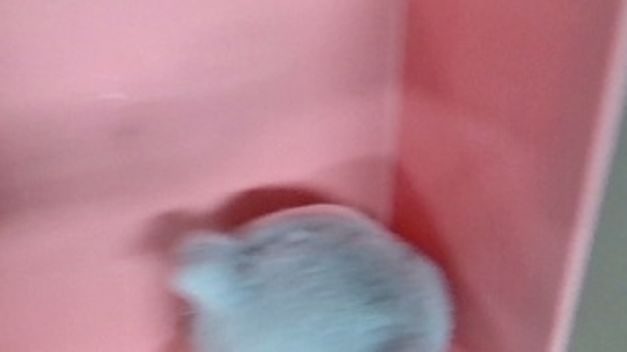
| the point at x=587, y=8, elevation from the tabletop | 8.4 cm |
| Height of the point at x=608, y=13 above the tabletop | 9.1 cm |
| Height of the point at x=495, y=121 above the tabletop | 5.5 cm |
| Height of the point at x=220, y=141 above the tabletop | 0.0 cm |
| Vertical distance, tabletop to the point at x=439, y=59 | 2.3 cm |
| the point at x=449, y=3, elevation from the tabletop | 2.6 cm |
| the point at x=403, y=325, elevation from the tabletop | 7.1 cm |
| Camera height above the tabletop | 24.5 cm |
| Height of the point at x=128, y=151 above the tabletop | 0.0 cm |
